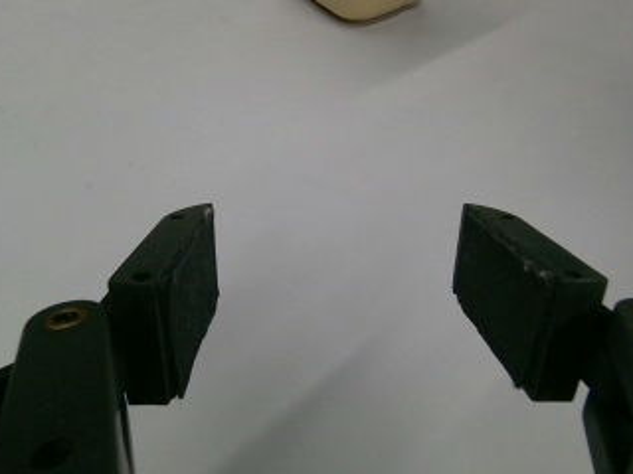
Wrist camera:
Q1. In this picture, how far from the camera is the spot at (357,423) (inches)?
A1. 5.6in

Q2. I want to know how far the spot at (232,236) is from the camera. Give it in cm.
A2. 18.0cm

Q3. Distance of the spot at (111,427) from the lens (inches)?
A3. 2.0in

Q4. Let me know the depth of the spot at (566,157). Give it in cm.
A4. 23.4cm

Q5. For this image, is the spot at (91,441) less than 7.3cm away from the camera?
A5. Yes

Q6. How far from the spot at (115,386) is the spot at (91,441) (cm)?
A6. 0.9cm

